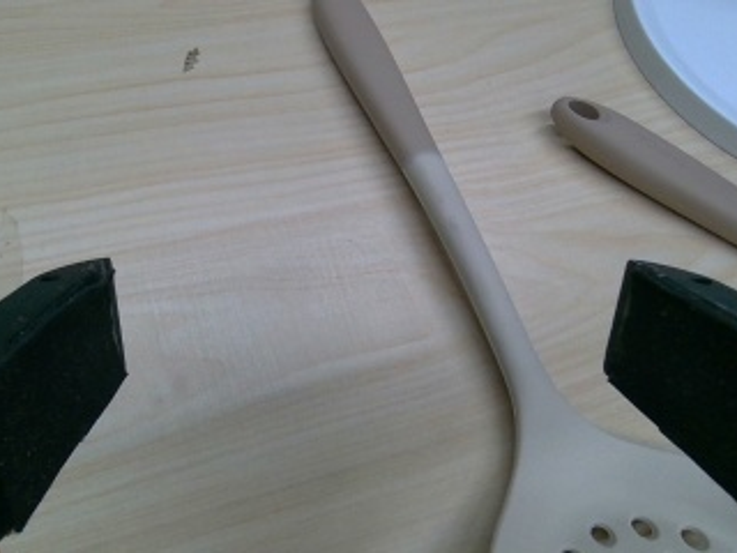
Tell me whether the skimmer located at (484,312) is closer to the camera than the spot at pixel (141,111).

yes

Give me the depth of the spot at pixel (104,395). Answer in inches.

3.3

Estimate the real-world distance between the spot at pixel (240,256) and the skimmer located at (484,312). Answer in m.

0.091

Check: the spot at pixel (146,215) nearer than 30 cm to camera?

yes

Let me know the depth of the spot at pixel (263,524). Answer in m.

0.150

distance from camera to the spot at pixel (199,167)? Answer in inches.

7.8

